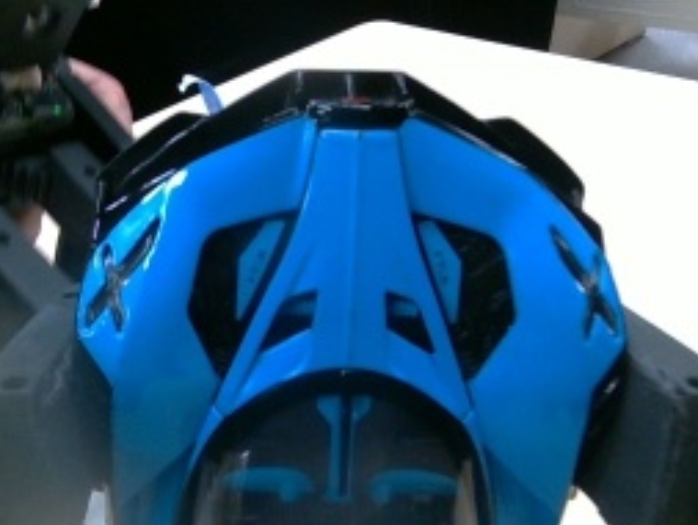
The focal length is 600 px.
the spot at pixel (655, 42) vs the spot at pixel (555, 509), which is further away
The spot at pixel (655, 42) sits farther back.

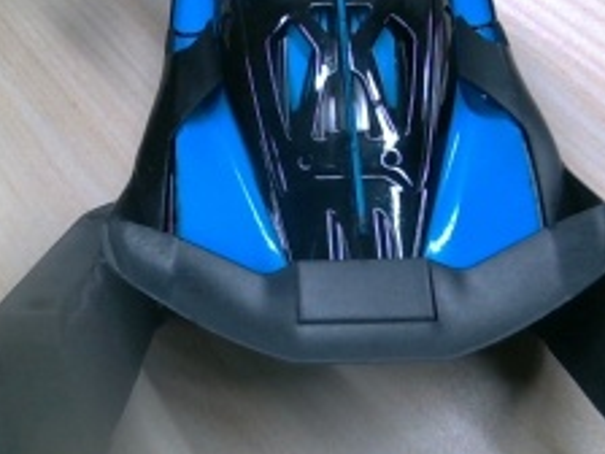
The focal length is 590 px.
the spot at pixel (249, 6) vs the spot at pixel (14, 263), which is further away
The spot at pixel (14, 263) sits farther back.

